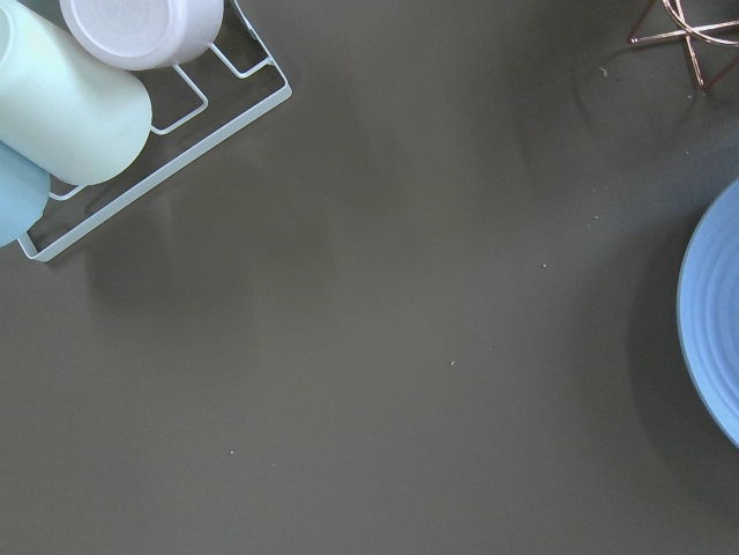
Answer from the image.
- Tell me the distance from the viewpoint to the surface at x=669, y=384. Report lengths in inches. A rough figure will do.
- 14 inches.
- Give a pixel on a plate, and its distance along the optical axis in inches. (Use "not visible" if it's out of view.)
- x=714, y=323, 13 inches
- What is the distance between the camera and the surface at x=326, y=394 (inches)? A rough figure will do.
- 14 inches.
